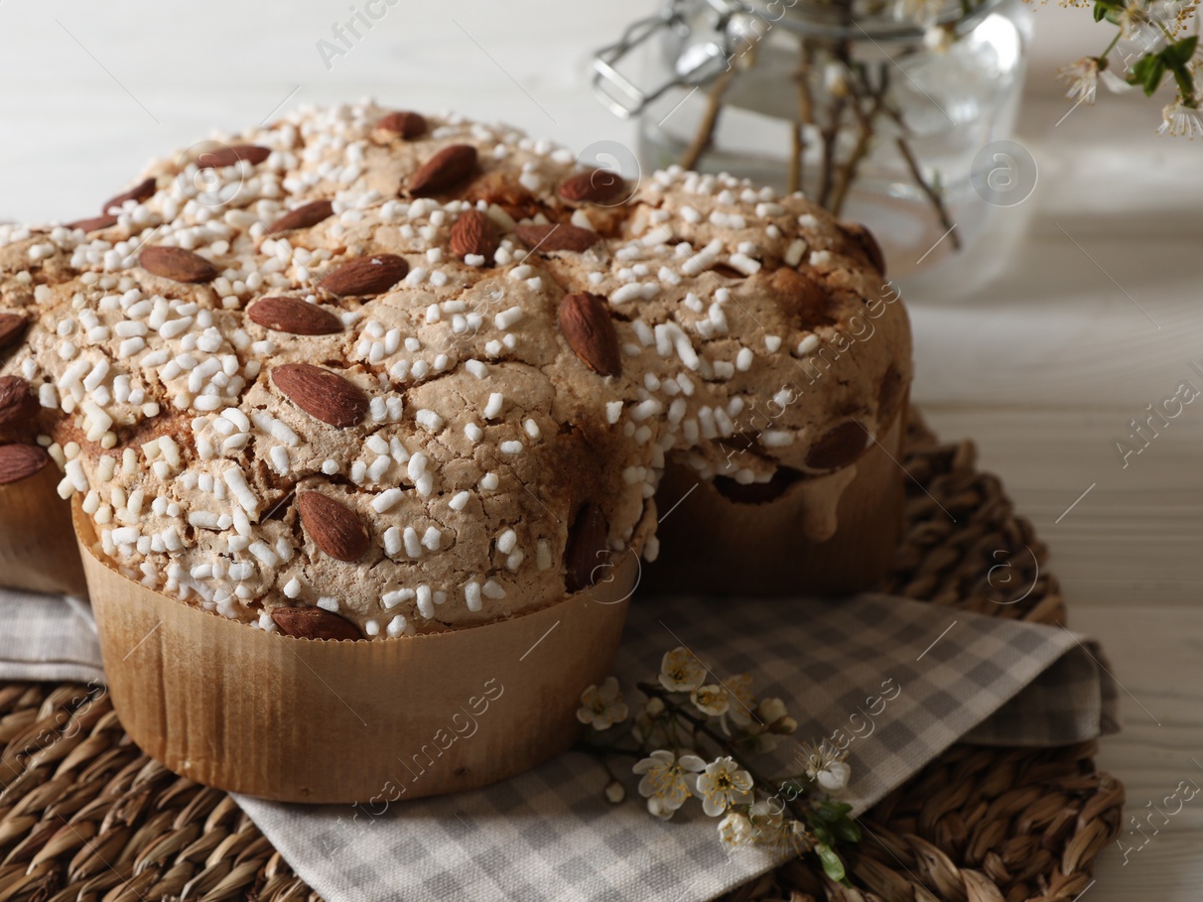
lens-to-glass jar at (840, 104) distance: 0.570 metres.
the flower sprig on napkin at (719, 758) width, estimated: 0.034 metres.
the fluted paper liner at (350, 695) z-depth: 0.435 metres.
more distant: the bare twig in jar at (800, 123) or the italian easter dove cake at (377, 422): The bare twig in jar.
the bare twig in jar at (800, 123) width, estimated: 0.004 metres.
